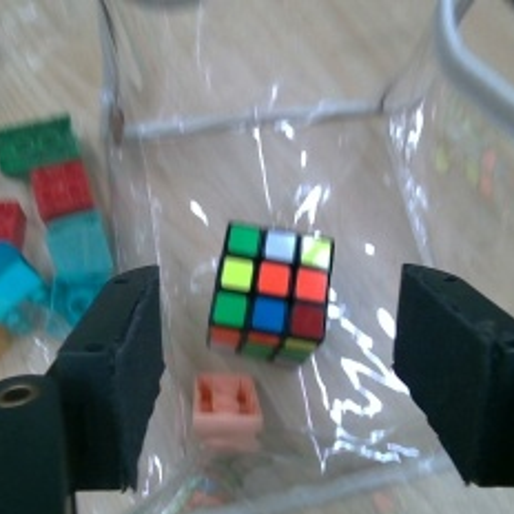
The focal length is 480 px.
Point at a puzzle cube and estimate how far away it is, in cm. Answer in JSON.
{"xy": [273, 275], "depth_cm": 24.0}
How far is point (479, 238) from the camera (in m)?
0.329
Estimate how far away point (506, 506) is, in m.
0.266
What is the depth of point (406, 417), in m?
0.278
